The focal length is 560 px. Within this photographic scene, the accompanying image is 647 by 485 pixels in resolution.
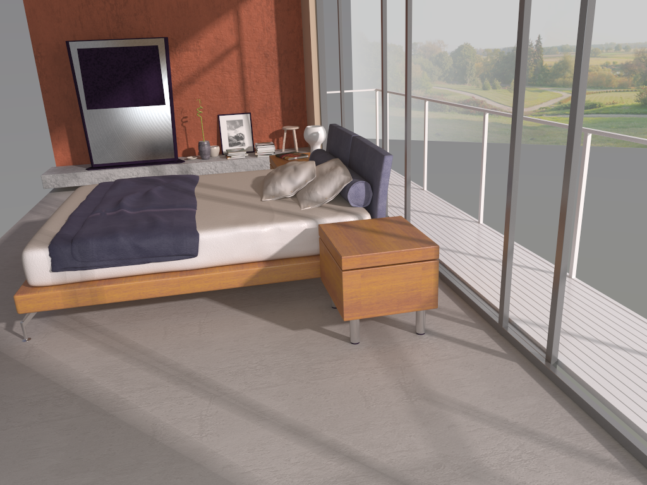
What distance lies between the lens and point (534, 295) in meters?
3.59

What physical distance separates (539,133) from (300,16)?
17.0m

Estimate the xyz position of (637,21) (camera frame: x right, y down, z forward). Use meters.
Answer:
(10.95, -7.73, 19.55)

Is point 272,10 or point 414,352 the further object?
point 272,10

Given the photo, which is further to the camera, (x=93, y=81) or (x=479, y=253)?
(x=93, y=81)

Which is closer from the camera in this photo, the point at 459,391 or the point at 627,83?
the point at 459,391

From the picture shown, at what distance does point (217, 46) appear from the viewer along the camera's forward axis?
757cm

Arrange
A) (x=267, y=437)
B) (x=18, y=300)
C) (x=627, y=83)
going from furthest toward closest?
(x=627, y=83)
(x=18, y=300)
(x=267, y=437)

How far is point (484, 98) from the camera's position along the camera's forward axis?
22698 millimetres

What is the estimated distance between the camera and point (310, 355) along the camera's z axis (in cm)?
315

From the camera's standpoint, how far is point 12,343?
3.43 meters

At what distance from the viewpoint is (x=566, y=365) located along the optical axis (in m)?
2.81

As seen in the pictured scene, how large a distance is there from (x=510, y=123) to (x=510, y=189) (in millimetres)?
21090

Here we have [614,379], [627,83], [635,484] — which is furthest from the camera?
[627,83]

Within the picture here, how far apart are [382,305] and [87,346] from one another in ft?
5.85

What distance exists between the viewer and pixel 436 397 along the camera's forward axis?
2727 millimetres

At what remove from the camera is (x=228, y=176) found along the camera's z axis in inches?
200

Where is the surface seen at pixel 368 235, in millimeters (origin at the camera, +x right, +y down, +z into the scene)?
(265, -39, 3331)

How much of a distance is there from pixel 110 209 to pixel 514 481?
314 cm

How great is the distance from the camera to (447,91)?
23.3m

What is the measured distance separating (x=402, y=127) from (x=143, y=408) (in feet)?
75.8

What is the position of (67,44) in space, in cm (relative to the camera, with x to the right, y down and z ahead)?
(-313, -242, 685)

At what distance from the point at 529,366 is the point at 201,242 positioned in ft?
6.79
